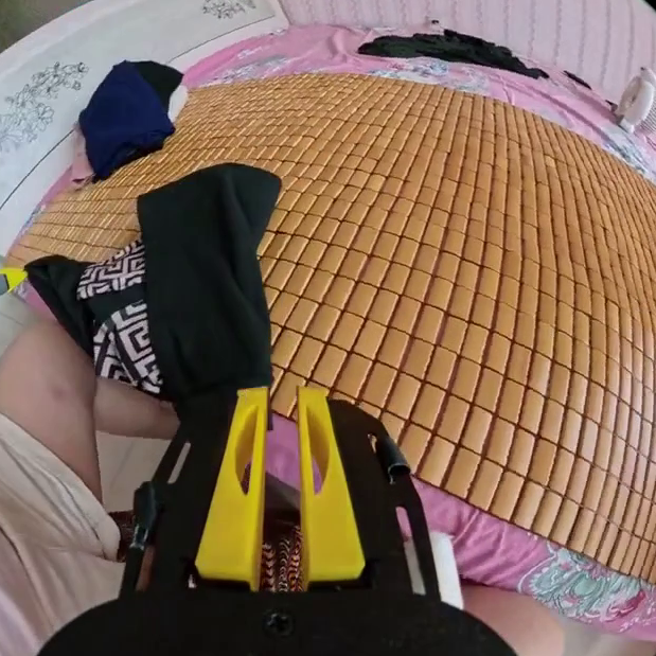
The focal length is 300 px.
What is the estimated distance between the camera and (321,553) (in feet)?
0.17

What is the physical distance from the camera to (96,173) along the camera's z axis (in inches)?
21.80

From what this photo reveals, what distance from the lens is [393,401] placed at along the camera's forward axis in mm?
257

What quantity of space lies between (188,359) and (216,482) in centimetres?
25.2

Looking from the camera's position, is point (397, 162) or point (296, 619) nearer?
point (296, 619)

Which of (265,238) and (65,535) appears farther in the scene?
(265,238)

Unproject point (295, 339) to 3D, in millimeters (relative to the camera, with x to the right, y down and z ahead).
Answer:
(-33, 11, 295)

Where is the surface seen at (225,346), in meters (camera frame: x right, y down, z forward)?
(-0.104, 0.016, 0.290)

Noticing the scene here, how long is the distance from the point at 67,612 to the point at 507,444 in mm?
408

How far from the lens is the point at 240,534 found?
0.06 m

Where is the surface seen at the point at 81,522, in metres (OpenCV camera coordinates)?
(-0.262, 0.198, 0.196)

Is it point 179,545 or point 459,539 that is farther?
point 459,539

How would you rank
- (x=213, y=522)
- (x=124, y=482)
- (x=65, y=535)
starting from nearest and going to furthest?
(x=213, y=522)
(x=65, y=535)
(x=124, y=482)

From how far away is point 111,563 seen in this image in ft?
0.60

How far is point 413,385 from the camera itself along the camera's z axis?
10.37 inches

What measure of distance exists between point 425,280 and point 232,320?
8.21 inches

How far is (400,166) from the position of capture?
0.42 metres

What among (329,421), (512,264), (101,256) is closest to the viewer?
(329,421)

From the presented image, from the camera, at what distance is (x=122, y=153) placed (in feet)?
1.80

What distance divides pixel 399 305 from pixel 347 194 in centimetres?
18.9

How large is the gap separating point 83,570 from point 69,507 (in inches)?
3.22

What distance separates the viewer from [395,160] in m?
0.44

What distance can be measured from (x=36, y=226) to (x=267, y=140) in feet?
2.33
